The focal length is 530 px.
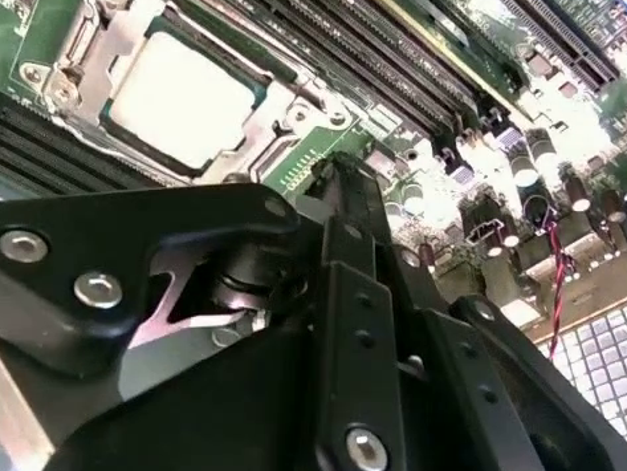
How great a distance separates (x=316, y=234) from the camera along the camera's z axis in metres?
0.12

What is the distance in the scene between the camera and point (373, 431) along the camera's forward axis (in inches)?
2.69

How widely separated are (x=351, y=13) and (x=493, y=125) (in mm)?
57

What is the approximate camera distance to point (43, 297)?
0.226 ft

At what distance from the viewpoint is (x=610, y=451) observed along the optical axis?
0.09 meters

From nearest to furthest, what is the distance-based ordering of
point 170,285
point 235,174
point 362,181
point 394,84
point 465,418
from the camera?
point 465,418, point 170,285, point 362,181, point 394,84, point 235,174

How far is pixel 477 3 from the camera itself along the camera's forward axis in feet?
0.51

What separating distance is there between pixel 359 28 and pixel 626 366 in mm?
146

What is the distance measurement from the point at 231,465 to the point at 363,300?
0.132 feet

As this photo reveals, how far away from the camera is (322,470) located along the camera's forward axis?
0.06m

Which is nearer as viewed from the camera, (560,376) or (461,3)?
(560,376)

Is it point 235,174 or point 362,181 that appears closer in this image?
point 362,181

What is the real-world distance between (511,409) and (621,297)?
0.14 meters

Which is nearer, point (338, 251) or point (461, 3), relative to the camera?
point (338, 251)

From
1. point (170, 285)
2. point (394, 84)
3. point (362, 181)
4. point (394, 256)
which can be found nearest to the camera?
point (170, 285)

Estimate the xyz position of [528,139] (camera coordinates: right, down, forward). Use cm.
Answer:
(7.7, -3.4, 18.9)

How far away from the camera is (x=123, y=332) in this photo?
2.86 inches

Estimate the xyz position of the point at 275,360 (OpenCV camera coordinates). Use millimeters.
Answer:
(-6, 19, 82)

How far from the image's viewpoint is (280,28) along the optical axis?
0.17 meters

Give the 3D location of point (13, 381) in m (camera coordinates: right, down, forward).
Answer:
(-0.040, 0.019, 0.069)

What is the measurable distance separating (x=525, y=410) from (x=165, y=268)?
2.91 inches

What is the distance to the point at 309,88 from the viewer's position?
17.9cm
